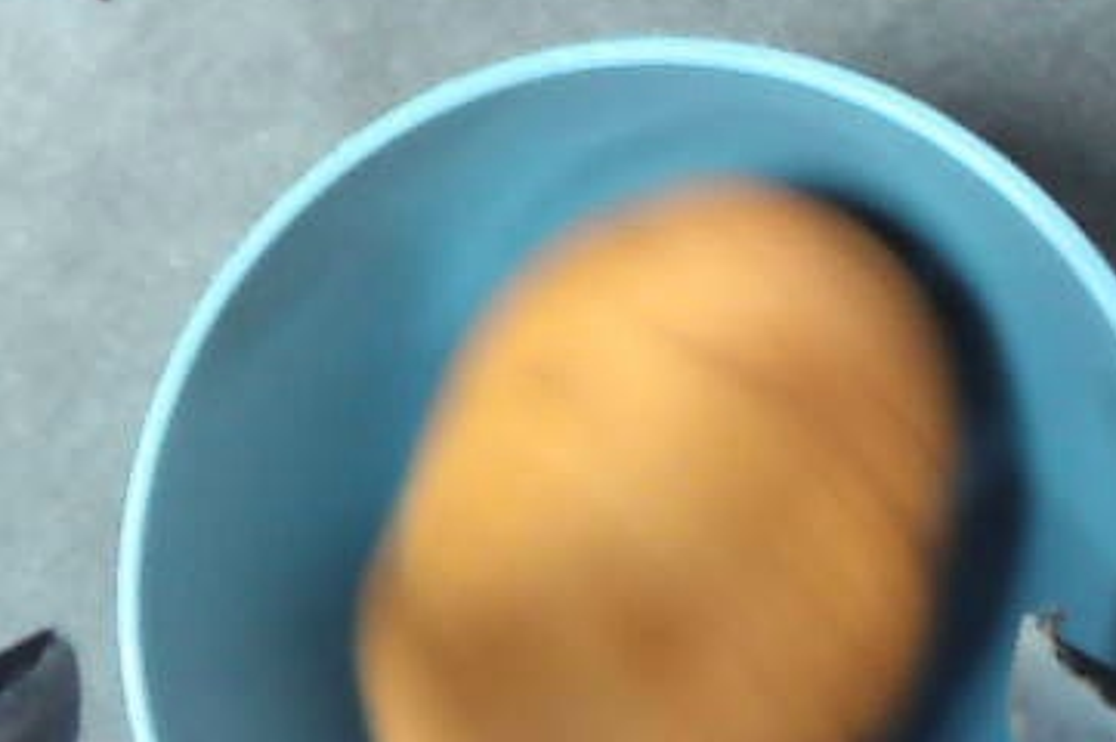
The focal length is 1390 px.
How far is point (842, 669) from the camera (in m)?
0.15
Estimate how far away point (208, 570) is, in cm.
17.0
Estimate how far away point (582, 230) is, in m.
0.17
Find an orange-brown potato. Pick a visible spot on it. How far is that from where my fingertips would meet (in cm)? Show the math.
Where the fingertips would meet: at (564, 663), depth ≈ 13.4 cm
Orange-brown potato: at (653, 582), depth ≈ 14.9 cm
Forward = object depth − fingertip depth = 14.9 − 13.4 = 1.5 cm
Right of the fingertips ≈ 1.0 cm
Down from the fingertips ≈ -0.6 cm
Total distance = √(forward² + right² + down²) = √(1.5² + 1.0² + (-0.6)²) = 1.9 cm
